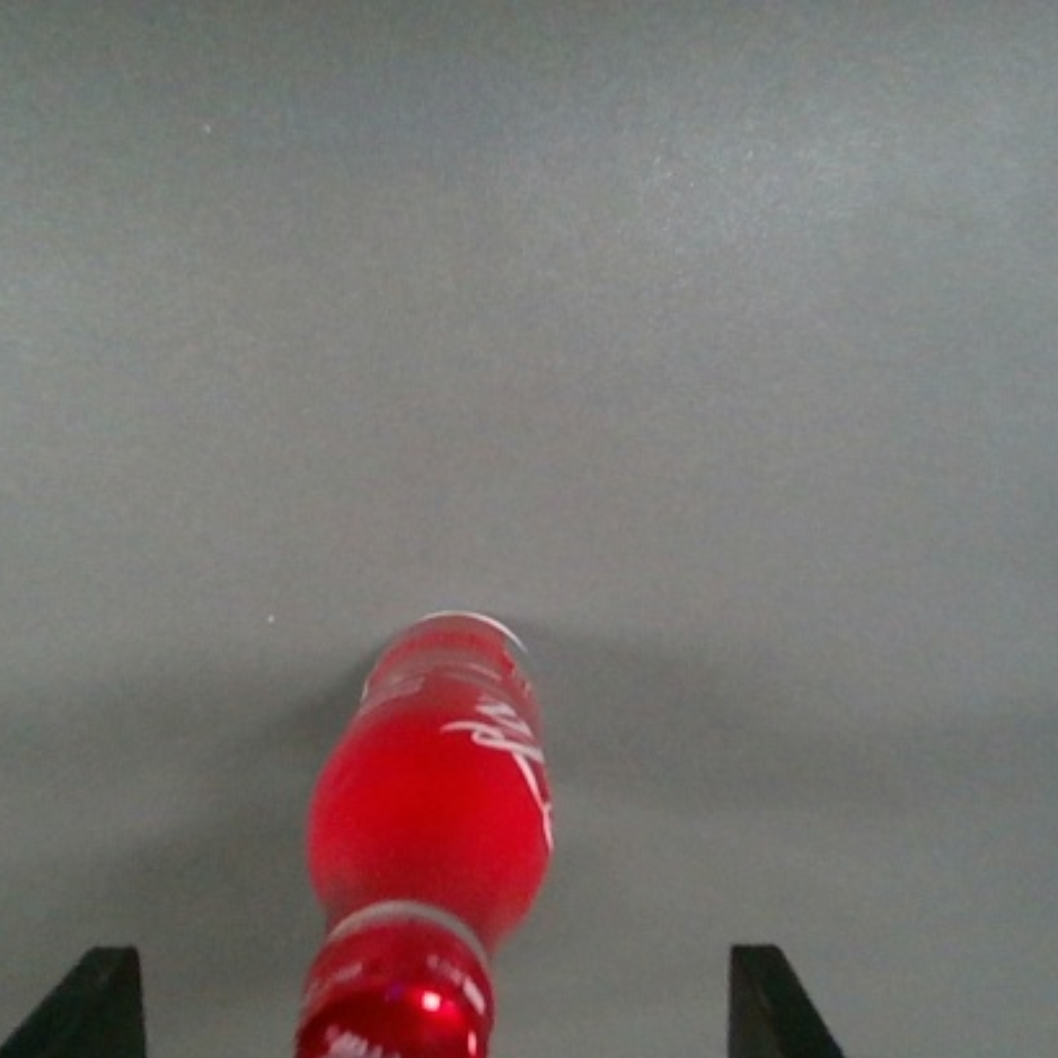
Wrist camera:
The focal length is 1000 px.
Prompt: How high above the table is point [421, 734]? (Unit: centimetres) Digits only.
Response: 10.8

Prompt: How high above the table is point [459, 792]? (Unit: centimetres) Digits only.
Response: 12.4

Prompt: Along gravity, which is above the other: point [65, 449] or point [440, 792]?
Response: point [440, 792]

